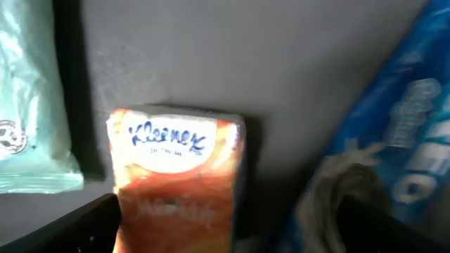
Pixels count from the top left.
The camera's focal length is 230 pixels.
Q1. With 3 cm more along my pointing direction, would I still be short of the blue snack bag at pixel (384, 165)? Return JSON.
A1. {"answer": false}

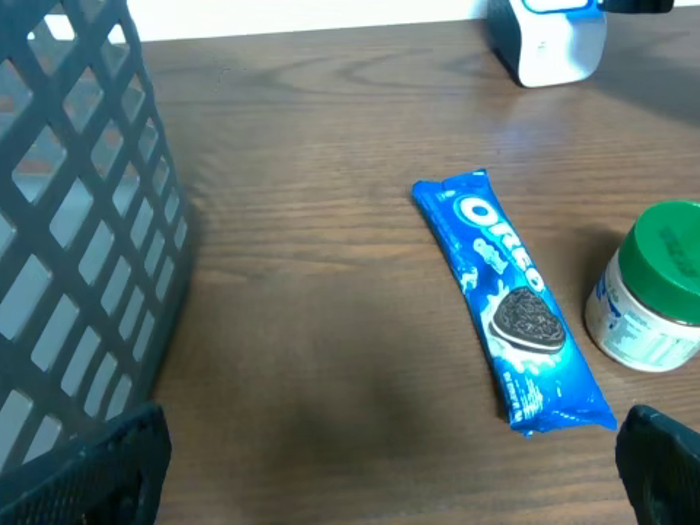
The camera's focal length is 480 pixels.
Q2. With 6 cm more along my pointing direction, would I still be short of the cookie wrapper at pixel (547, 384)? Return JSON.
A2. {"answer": true}

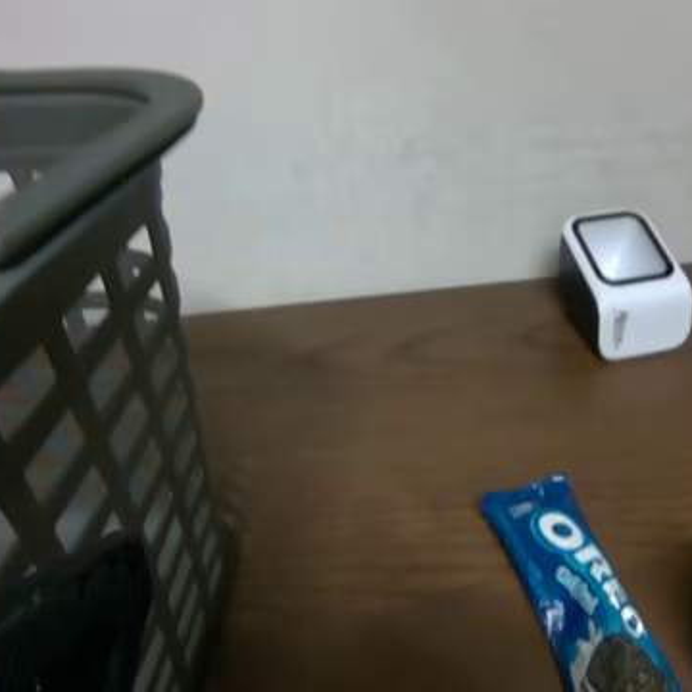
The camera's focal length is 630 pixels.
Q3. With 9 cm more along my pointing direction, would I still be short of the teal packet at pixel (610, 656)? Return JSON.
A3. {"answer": true}

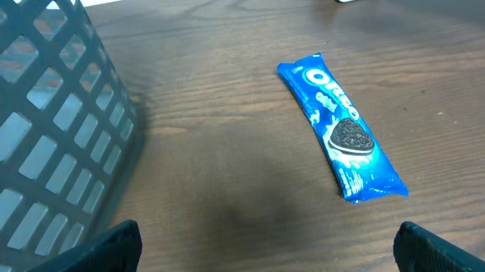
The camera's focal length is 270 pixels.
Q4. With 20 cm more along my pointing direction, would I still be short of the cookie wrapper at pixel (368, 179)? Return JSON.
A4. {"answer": false}

